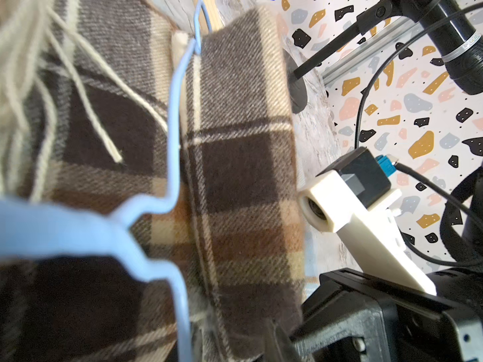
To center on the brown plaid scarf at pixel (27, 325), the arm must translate left.
